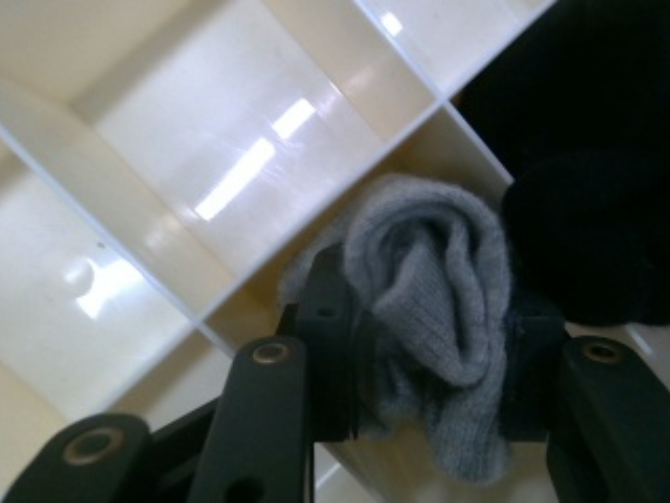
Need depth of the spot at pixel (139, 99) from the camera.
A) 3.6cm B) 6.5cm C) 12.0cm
C

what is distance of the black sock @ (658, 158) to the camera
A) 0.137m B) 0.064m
B

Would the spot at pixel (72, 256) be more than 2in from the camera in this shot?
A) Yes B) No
A

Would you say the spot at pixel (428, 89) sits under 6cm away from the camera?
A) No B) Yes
A

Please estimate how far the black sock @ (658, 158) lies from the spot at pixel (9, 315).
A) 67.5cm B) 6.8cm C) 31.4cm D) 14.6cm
D

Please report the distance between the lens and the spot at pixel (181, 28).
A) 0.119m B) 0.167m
A

